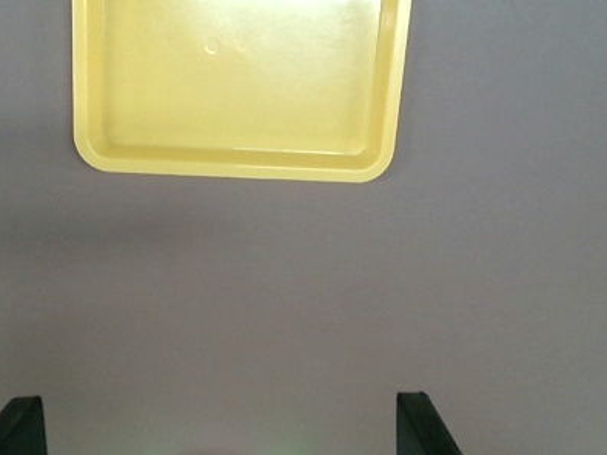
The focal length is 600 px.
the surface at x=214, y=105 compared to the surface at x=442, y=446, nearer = The surface at x=442, y=446
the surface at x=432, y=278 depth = 0.715 m
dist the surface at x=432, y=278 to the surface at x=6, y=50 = 0.529 m
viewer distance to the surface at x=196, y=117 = 0.623 m
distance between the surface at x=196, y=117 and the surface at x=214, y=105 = 0.024 m
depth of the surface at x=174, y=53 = 0.598 m
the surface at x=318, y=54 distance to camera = 0.617 m
